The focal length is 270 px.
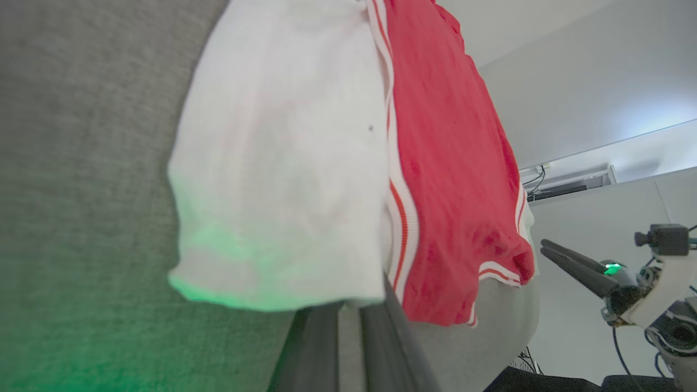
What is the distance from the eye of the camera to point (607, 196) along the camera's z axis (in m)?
0.993

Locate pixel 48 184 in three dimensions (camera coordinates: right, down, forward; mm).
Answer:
(-71, -1, 60)

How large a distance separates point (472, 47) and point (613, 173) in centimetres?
114.4

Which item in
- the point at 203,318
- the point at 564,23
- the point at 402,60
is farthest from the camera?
the point at 564,23

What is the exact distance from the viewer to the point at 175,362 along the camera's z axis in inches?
3.04

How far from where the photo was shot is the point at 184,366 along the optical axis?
0.259ft

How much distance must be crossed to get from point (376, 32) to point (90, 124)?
0.145 metres

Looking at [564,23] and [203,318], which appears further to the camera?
[564,23]

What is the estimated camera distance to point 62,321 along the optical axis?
0.060 meters

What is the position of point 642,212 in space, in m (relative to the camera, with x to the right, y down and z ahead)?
(1.044, 0.084, 0.900)

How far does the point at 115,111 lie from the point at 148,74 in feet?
0.051

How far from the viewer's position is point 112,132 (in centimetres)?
7.0

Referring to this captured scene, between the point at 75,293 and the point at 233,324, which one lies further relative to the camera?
the point at 233,324

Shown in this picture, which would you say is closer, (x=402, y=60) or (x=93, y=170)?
(x=93, y=170)

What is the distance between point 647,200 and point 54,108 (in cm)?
141.1

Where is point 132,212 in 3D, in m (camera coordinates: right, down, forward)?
(-0.059, 0.007, 0.072)

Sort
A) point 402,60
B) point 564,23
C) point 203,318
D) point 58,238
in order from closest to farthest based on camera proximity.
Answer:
point 58,238, point 203,318, point 402,60, point 564,23

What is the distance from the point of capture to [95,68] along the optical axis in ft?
0.227

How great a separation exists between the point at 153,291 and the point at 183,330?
0.016 m

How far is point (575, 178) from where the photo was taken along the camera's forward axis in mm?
1314

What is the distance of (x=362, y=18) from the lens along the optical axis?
0.500 feet

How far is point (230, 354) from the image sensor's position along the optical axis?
88 millimetres

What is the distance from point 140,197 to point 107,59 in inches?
1.55
